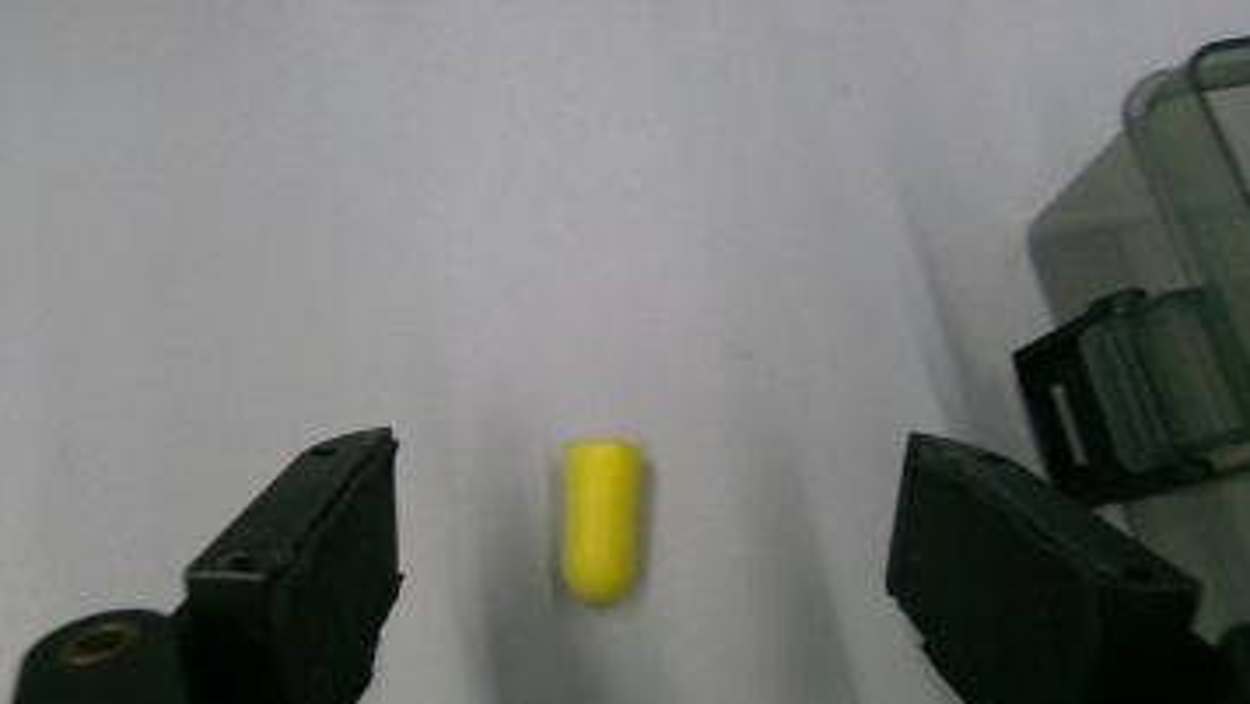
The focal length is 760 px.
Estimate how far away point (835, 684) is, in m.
0.118
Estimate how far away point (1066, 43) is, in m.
0.147
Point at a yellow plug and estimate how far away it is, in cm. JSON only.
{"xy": [600, 523], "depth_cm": 11.6}
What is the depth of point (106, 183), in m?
0.150
